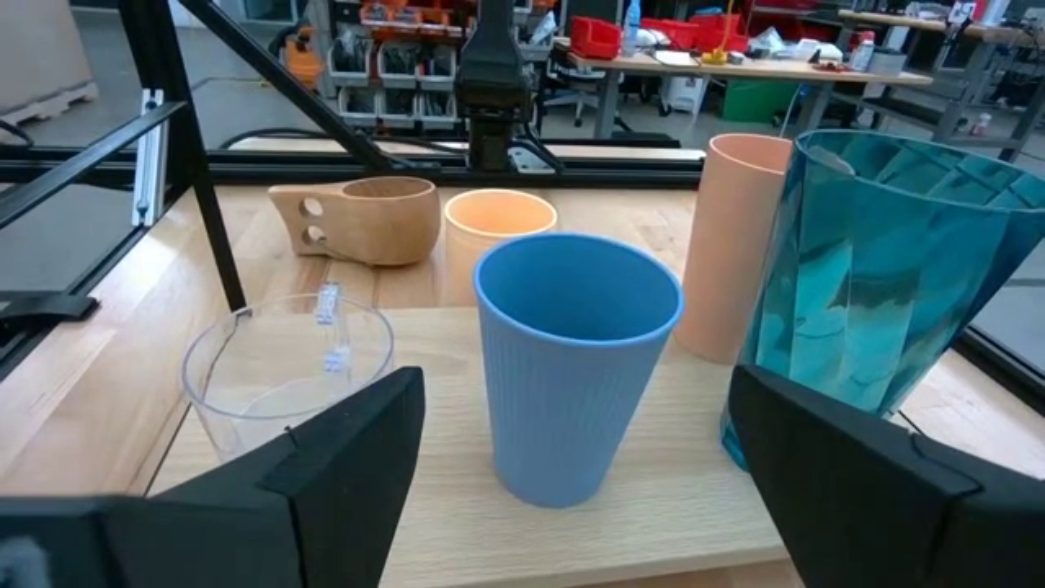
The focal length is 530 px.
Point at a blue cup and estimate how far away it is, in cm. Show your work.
Position in the image: (578, 296)
Edges: (572, 234), (600, 484)
Apparent span = √((600 − 572)² + (484 − 234)²) = 252 px
True span ≈ 11.4 cm
Depth = focal length × true span ÷ apparent span = 530 × 11.4 ÷ 252 = 24.0 cm
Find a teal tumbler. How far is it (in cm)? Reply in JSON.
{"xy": [908, 227], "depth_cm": 17.3}
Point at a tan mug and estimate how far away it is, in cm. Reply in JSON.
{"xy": [364, 221], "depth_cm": 46.0}
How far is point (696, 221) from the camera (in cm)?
32.5
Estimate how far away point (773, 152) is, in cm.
32.5
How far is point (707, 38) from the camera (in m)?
2.40
